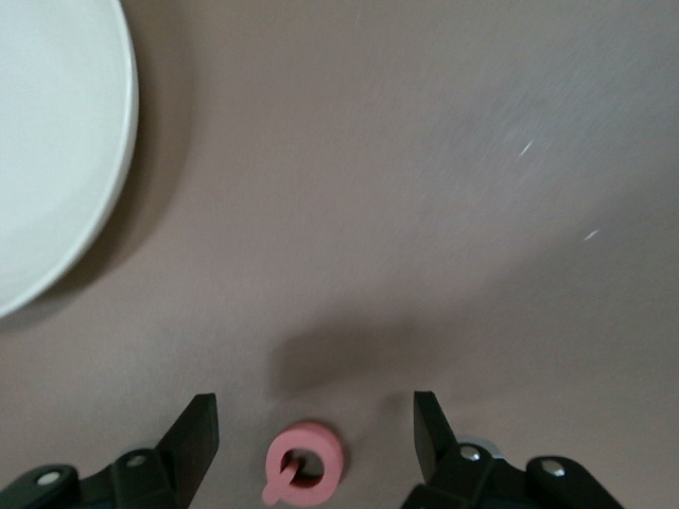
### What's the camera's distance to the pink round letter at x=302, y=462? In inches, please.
Around 7.1 inches.

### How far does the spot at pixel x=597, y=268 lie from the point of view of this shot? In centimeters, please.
Around 16.3 centimeters.

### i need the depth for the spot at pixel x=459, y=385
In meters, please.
The depth is 0.171 meters.

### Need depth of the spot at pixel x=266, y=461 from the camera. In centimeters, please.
17.6 centimeters from the camera.

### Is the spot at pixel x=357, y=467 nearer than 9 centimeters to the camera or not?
No.

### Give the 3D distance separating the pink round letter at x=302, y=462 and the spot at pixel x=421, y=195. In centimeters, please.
My estimate is 12.8 centimeters.

